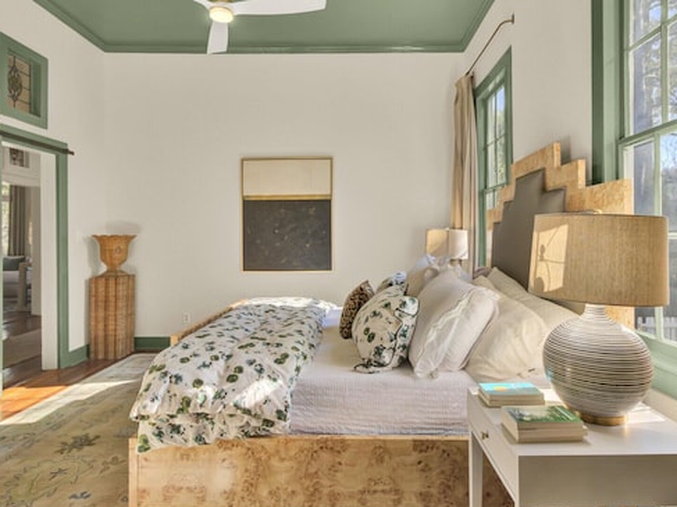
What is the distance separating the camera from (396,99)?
180 inches

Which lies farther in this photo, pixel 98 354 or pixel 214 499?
pixel 98 354

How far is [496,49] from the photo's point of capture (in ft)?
10.9

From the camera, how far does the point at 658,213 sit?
5.35 ft

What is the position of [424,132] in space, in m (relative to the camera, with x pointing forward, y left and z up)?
(4.56, -0.91, 1.27)

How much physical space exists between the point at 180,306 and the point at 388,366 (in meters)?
3.46

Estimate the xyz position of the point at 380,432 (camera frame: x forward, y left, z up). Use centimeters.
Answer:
(179, -17, -72)

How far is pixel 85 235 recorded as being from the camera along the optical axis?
4555 millimetres

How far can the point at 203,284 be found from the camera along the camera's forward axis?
4.77 metres

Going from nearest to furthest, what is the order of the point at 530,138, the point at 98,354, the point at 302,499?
the point at 302,499, the point at 530,138, the point at 98,354

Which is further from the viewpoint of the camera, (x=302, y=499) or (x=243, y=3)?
(x=243, y=3)

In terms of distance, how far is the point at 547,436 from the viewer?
3.73ft

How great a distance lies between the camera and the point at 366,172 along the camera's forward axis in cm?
462

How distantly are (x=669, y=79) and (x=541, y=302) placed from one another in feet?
3.25

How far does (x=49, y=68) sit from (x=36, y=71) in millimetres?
113

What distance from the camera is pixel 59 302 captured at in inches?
166

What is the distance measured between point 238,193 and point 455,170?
2245 millimetres

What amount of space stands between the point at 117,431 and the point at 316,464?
5.55ft

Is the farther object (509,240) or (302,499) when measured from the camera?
(509,240)

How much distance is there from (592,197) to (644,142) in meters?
0.29

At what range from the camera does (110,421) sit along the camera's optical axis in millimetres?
3022

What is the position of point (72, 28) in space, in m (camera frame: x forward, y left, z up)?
(4.29, 2.46, 2.10)

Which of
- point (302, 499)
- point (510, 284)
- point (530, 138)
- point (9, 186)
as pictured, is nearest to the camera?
point (302, 499)
